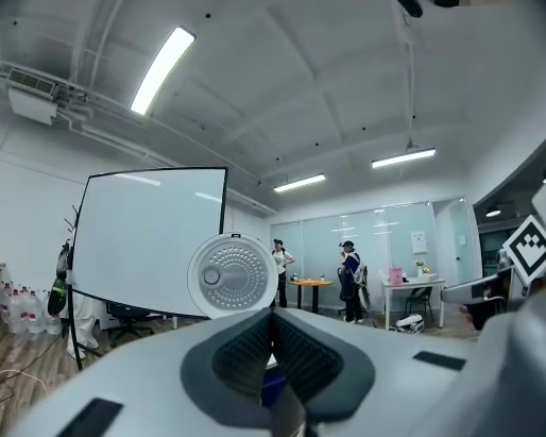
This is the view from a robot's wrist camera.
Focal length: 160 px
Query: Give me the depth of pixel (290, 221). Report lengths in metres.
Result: 4.61 m
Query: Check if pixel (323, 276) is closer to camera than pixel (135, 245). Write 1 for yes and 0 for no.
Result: 0
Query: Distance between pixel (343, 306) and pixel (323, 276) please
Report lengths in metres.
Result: 0.85 m
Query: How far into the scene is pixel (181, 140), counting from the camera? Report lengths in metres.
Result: 2.78 m
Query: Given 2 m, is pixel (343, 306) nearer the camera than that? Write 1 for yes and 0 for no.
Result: 0
